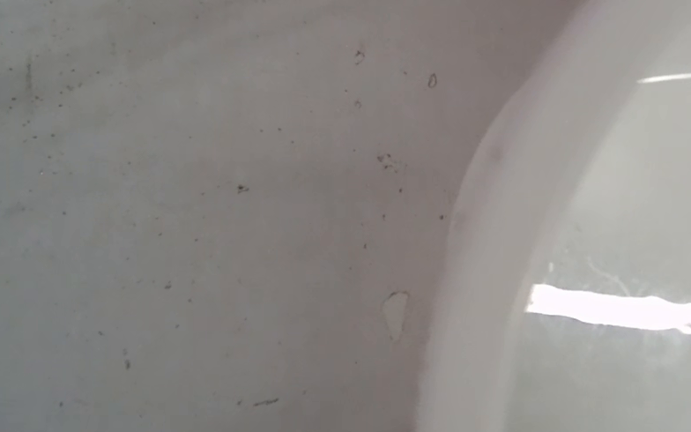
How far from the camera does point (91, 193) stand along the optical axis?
0.546ft

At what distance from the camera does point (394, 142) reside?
0.548 ft

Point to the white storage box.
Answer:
(468, 295)

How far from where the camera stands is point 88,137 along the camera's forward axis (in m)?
0.169

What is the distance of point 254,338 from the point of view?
16.0 cm

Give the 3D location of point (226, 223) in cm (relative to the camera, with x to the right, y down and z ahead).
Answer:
(-2.9, 0.1, 16.5)

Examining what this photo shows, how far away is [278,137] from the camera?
6.60 inches

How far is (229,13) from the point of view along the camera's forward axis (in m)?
0.173

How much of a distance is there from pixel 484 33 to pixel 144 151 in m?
0.099

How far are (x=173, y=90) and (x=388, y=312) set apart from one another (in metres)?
0.080

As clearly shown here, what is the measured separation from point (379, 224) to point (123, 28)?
8.5 cm

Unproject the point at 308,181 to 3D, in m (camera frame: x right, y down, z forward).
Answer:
(-0.009, -0.009, 0.166)

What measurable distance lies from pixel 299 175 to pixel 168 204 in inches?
1.31

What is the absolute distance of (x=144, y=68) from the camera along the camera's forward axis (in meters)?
0.171

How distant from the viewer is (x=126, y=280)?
0.163 m
